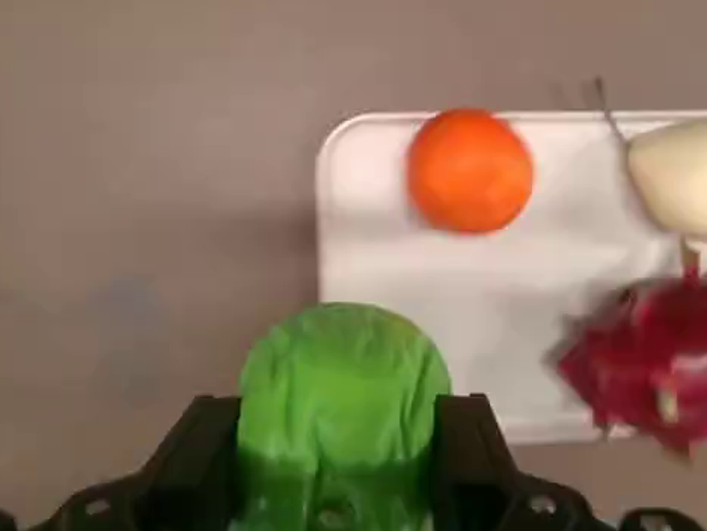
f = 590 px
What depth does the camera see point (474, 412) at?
13.1 cm
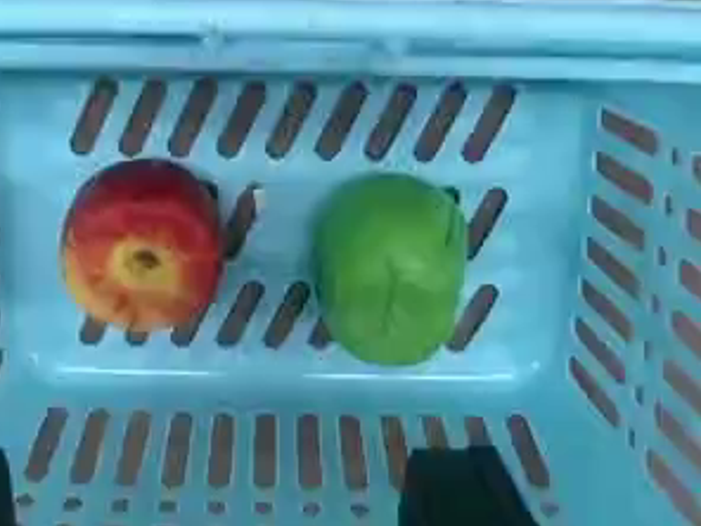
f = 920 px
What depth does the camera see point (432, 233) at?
36.1 cm
